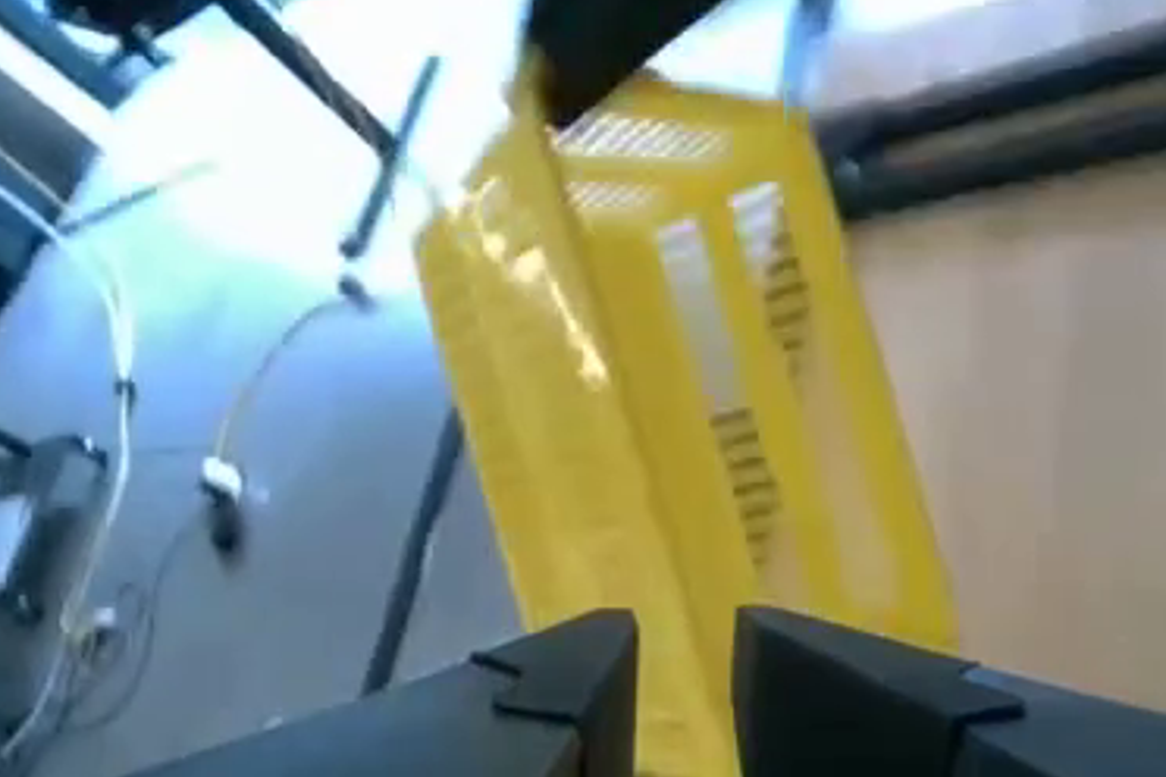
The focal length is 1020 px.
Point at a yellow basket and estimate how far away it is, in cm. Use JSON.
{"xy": [684, 437], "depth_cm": 25.6}
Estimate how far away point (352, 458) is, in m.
2.33
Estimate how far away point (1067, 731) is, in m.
0.06
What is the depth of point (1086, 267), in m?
0.52
